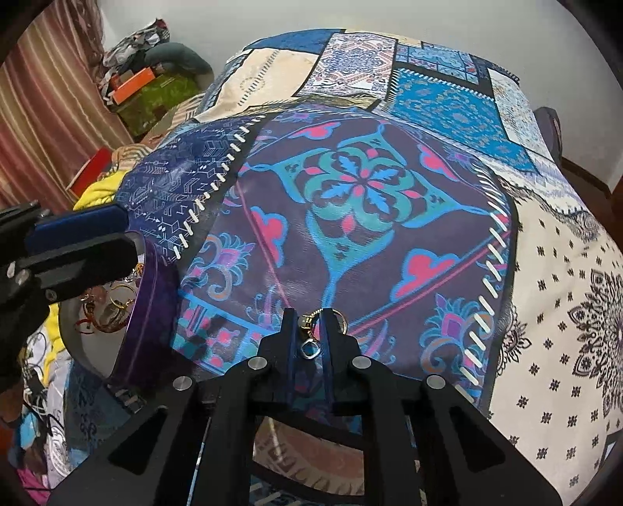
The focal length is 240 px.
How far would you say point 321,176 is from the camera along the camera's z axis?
0.142 meters

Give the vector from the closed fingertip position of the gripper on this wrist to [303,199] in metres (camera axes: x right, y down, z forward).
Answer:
(-0.001, -0.071, 0.011)

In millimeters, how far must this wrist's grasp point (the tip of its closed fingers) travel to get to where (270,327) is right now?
20

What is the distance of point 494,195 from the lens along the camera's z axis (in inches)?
4.62

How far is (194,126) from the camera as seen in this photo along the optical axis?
315 millimetres

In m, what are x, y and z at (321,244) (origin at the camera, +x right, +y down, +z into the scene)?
(0.009, -0.007, 0.130)

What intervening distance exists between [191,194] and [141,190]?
0.081 m

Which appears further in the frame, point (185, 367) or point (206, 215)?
point (206, 215)

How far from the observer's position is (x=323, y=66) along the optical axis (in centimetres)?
39.6

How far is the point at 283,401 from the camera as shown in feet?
0.216

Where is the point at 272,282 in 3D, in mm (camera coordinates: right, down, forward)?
(-17, 14, 133)

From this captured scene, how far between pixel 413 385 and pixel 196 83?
1.871 m

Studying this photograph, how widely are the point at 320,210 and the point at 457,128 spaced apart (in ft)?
0.992

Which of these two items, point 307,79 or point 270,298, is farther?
point 307,79

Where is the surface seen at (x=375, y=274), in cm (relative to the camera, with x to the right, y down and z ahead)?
(3.7, 0.9, 12.0)

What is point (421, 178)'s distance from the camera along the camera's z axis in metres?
0.133

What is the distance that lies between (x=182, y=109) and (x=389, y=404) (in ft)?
3.735

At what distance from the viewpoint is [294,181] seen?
5.75 inches

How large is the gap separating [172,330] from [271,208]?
0.098 m

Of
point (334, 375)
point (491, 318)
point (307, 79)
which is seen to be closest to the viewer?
point (334, 375)

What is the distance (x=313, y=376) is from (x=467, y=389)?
0.274 feet

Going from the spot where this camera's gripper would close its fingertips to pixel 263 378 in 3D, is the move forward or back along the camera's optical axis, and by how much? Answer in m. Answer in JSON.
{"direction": "back", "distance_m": 0.055}

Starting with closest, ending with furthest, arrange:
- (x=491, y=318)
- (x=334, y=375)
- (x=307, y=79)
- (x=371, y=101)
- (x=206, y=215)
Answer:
(x=334, y=375) → (x=491, y=318) → (x=206, y=215) → (x=371, y=101) → (x=307, y=79)

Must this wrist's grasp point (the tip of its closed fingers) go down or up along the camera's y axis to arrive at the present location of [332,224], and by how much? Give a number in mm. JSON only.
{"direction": "up", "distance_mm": 55}

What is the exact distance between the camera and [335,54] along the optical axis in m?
0.398

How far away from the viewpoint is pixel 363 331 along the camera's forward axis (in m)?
0.116
